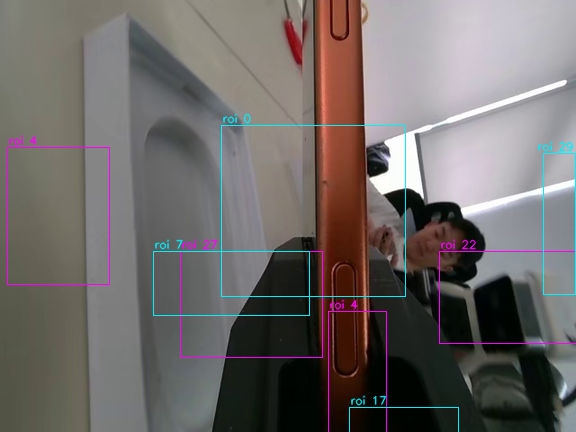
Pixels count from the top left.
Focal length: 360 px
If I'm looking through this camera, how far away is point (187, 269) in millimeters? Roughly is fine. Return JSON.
{"estimate_mm": 154}
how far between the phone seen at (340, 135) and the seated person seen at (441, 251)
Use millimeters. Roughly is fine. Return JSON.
{"estimate_mm": 1112}
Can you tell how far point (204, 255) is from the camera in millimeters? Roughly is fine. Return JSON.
{"estimate_mm": 171}
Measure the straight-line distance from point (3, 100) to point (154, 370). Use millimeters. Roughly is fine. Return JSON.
{"estimate_mm": 94}
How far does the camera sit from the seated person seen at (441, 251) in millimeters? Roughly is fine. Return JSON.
{"estimate_mm": 1072}
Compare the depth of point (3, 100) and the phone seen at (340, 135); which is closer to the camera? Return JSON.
{"estimate": "phone seen at (340, 135)"}
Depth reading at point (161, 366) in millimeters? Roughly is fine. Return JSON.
{"estimate_mm": 122}
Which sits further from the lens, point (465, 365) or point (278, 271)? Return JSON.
{"estimate": "point (465, 365)"}
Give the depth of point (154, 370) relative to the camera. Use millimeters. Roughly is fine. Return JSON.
{"estimate_mm": 118}
